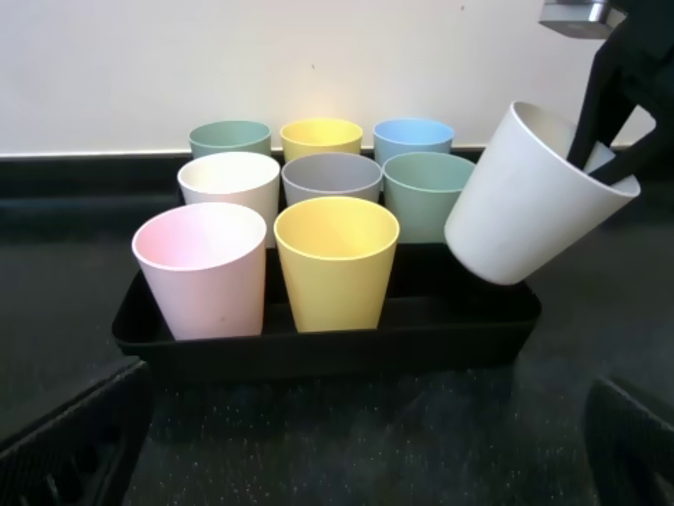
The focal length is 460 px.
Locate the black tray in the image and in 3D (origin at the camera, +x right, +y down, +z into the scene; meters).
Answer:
(327, 353), at (-0.005, 0.061, 0.278)

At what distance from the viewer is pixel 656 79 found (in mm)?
187

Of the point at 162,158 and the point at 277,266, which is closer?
the point at 277,266

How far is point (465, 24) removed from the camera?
1.467ft

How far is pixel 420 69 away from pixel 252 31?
0.560 ft

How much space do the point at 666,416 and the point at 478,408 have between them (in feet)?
0.71

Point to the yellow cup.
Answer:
[336,260]

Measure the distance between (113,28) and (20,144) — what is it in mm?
166

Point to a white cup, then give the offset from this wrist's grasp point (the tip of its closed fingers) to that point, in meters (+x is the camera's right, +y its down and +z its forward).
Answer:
[523, 198], offset (0.089, -0.062, 0.125)

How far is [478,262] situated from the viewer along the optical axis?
0.831ft

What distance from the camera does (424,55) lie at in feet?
1.50

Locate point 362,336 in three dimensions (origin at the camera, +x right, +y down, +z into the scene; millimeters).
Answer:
(16, 50, 272)

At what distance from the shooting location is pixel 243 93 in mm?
463

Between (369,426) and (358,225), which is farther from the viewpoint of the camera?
(358,225)

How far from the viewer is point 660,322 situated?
338mm

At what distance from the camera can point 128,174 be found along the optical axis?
496mm

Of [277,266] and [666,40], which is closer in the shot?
[666,40]

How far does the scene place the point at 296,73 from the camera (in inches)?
17.95

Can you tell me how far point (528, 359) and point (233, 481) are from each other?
0.666ft

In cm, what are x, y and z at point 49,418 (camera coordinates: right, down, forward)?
(-4.5, 2.6, 7.2)
